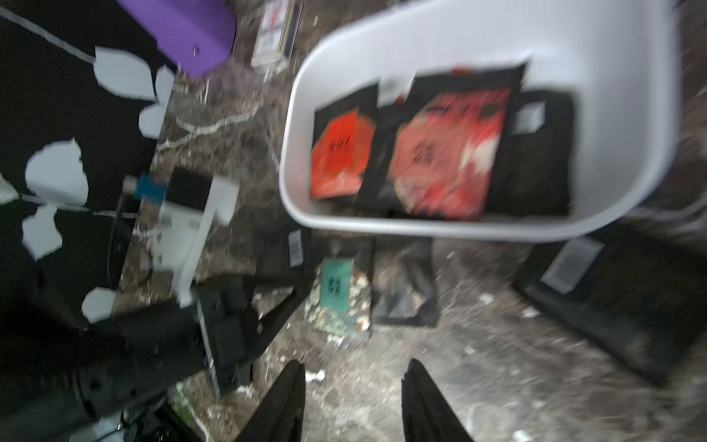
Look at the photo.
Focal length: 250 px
The z-distance from the camera to the spot at pixel (211, 204) is 17.8 cm.
The z-distance from the camera to the spot at pixel (585, 33) is 16.2 cm.
The z-distance from the camera to the spot at pixel (337, 27) is 31.7 cm.
The z-distance from the camera to the spot at pixel (289, 303) is 22.3 cm.
The z-distance from the camera to the spot at pixel (370, 198) is 20.2 cm.
The z-distance from the camera to the spot at pixel (66, 213) is 42.7 cm.
The distance between the lens and the spot at pixel (471, 341) is 19.6 cm.
The straight-line distance between the spot at pixel (66, 213) and the spot at pixel (337, 27) is 53.3 cm.
